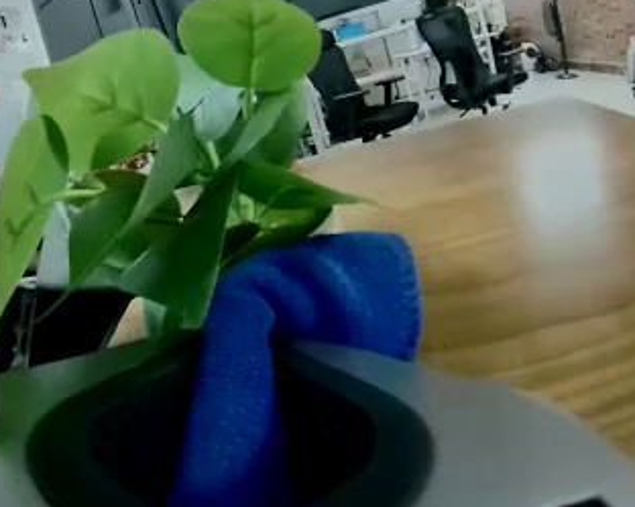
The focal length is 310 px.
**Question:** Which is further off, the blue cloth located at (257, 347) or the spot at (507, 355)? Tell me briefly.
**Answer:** The spot at (507, 355), by depth.

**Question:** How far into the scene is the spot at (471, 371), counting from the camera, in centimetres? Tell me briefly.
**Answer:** Roughly 15.2 centimetres.

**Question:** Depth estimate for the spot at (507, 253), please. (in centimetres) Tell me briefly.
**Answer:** Around 20.9 centimetres.

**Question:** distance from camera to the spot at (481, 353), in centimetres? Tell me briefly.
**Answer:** Estimated at 15.9 centimetres.

